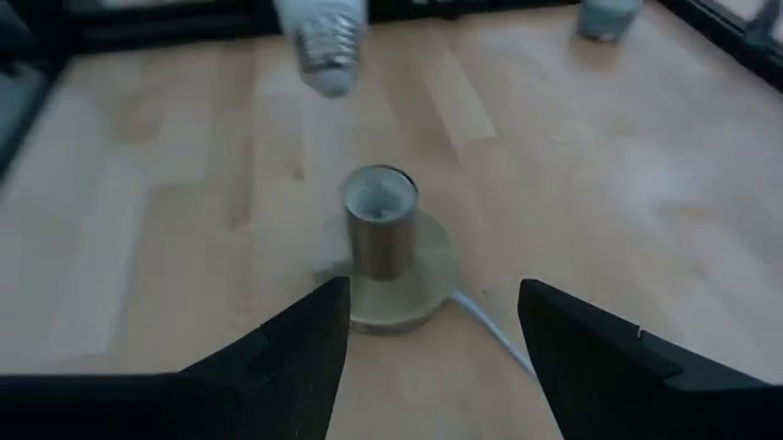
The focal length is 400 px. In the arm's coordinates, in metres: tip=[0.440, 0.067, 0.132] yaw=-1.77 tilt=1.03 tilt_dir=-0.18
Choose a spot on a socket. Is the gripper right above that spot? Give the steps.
Socket: pixel (381, 220)
Going straight down, the gripper lands at: (422, 414)
Offset right in the picture ~ -0.020 m
Offset up in the picture ~ 0.077 m
Picture right, in the arm's axes = (cos(yaw), sin(yaw)) = (cos(-1.77), sin(-1.77)) = (-0.198, -0.980)
Picture up, in the arm's axes = (-sin(yaw), cos(yaw)) = (0.980, -0.198)
Move = offset right * picture right + offset up * picture up = -0.020 * (-0.198, -0.980) + 0.077 * (0.980, -0.198) = (0.079, 0.004) m
New position = tip + move = (0.440, 0.067) + (0.079, 0.004) = (0.519, 0.071) m
Length of the move = sqrt(0.079**2 + 0.004**2) = 0.079 m
Lined up (within 0.02 m)? 0.079 >= 0.02, so no
